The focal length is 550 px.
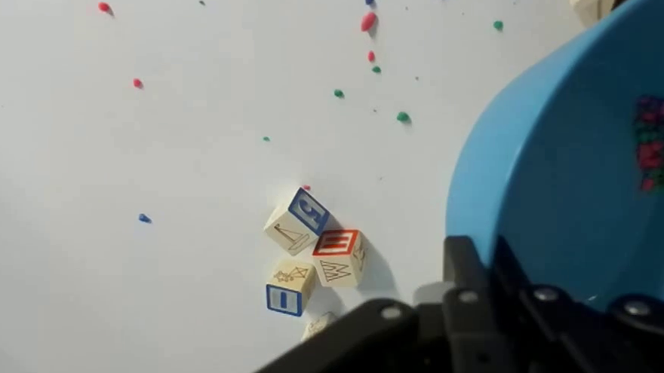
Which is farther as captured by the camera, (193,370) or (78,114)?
(193,370)

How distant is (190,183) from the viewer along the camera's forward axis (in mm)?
440

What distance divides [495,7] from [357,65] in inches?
3.50

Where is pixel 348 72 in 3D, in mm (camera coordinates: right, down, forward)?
(11, -71, 348)

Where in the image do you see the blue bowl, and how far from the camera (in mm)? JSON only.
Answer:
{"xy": [571, 179], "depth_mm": 226}

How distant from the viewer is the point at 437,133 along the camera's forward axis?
0.354m

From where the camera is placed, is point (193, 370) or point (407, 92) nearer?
point (407, 92)

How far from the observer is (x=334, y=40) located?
339mm

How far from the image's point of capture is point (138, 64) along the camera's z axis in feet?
1.278

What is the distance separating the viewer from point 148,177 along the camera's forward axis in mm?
449

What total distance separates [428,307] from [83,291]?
517 mm

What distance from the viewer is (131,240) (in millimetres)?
500

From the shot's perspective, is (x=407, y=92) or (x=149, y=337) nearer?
(x=407, y=92)

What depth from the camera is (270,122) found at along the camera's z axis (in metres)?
0.387

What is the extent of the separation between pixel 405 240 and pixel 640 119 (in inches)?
8.36

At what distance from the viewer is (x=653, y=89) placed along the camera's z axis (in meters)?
0.218

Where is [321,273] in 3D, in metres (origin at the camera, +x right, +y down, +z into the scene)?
(-0.007, 0.065, 0.411)

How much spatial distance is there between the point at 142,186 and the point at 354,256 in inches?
7.14
